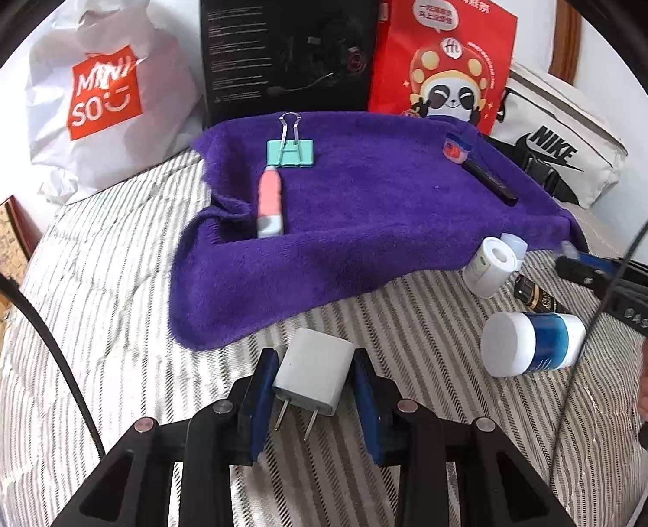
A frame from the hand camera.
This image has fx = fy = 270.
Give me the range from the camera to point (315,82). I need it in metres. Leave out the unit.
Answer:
0.274
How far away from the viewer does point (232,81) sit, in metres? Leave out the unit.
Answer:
0.245
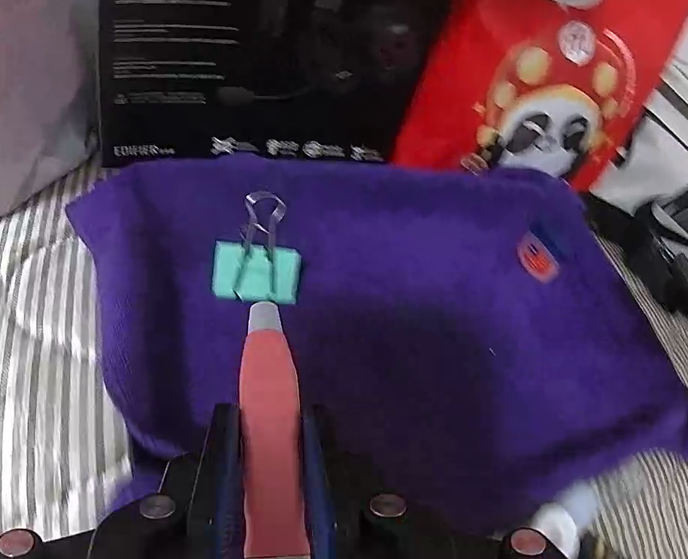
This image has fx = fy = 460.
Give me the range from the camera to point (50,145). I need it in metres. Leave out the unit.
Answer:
0.226
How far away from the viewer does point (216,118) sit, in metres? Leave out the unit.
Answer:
0.269
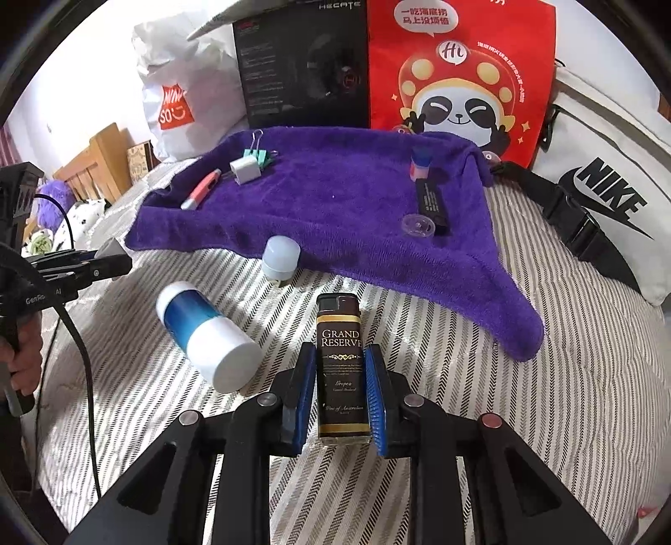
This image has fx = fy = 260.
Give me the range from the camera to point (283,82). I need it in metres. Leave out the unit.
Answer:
0.288
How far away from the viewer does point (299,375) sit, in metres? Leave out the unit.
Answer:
0.094
